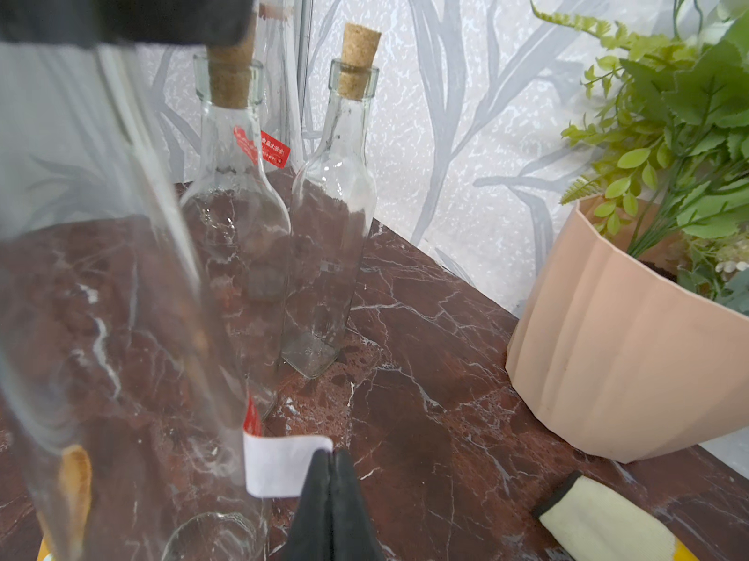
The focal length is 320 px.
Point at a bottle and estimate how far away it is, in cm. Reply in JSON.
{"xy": [334, 190], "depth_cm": 22.0}
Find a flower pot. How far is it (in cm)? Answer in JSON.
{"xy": [643, 370], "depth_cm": 23.6}
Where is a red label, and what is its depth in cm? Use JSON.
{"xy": [275, 150], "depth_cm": 29.8}
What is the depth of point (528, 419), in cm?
33.3
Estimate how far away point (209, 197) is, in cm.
15.9
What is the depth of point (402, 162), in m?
0.569
